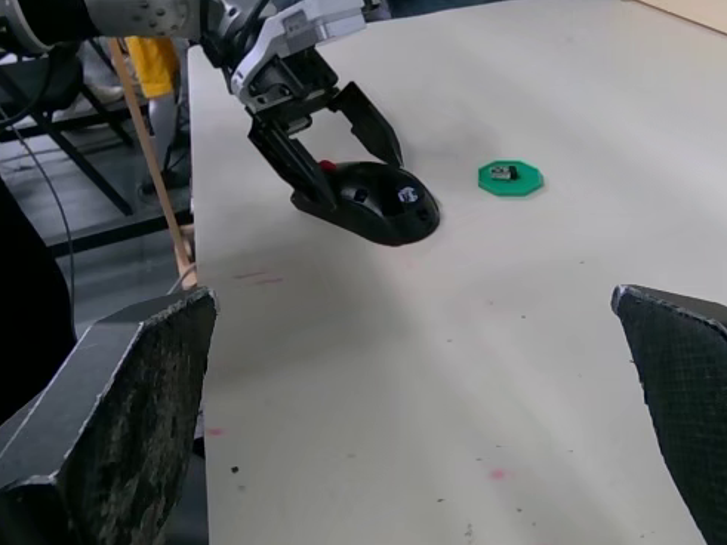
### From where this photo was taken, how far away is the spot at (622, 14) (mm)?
739 mm

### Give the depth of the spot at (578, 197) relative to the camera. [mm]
409 mm

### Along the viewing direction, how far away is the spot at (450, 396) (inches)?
11.0 in

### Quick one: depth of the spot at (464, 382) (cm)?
28.5 cm

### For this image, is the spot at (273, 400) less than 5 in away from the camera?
Nope

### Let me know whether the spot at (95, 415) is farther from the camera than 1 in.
Yep

